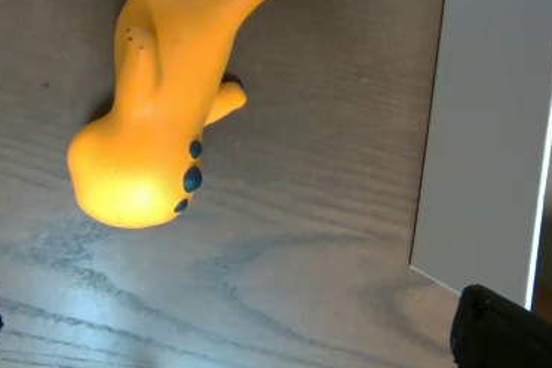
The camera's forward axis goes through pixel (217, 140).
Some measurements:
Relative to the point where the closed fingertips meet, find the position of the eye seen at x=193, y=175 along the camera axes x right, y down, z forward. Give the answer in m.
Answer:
(-0.011, -0.016, 0.141)
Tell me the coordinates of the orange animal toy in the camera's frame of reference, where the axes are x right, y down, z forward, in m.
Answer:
(-0.040, 0.008, 0.228)
